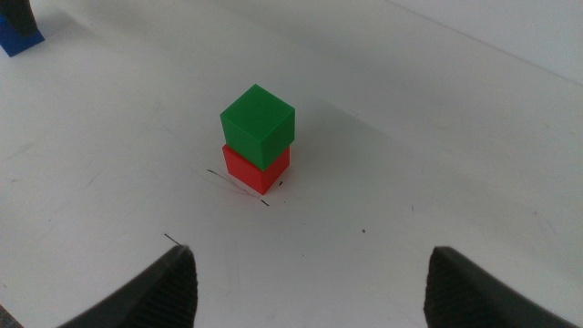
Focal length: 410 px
Prompt: Is the red cube at (256, 171) rightward of where the gripper currently is?
Response: No.

Prompt: The green cube at (258, 125), relative to the gripper: left side or right side?
Response: Left.

Prompt: How much approach distance remains between the fingertips and the green cube at (258, 125)? In inches, please. Round it. Spell it out.
Response: Ten inches.

Prompt: Along the approach vector, what's the offset from the TCP to the red cube at (256, 171)? In inches, please. Round it. Spell it out.
Response: Eleven inches.

